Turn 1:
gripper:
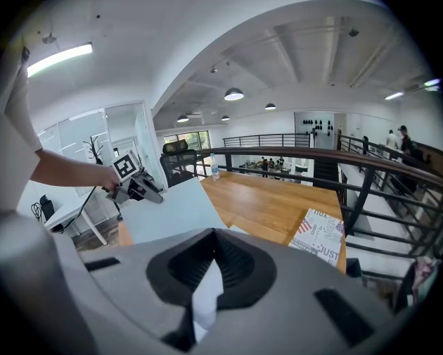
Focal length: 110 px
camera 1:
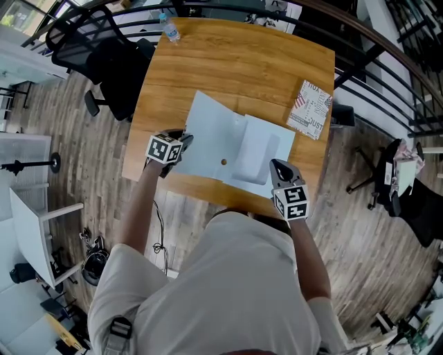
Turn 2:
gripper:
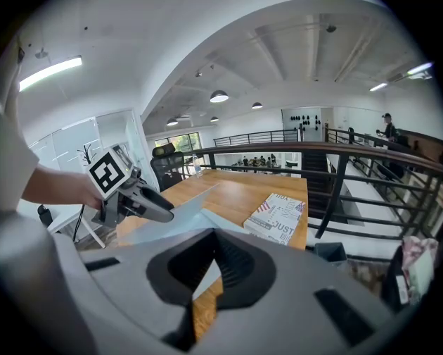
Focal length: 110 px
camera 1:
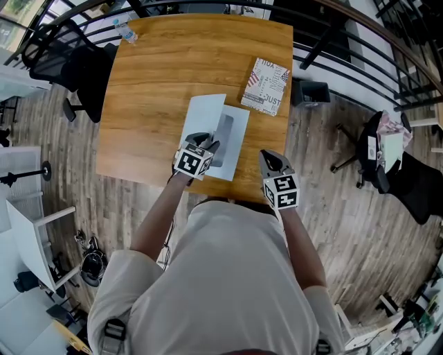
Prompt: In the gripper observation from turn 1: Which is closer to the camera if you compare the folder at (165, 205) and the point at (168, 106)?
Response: The folder at (165, 205)

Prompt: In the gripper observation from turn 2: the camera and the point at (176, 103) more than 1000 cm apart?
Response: No

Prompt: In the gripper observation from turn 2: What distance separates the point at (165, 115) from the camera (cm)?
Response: Roughly 473 cm

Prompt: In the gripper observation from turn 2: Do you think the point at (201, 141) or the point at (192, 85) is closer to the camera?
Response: The point at (192, 85)

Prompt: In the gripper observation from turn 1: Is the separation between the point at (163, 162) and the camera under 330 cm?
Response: Yes

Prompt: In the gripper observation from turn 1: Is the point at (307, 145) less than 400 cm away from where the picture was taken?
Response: No

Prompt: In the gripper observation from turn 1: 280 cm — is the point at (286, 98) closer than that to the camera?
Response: No

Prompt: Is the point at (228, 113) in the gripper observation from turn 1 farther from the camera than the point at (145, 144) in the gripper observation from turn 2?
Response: Yes

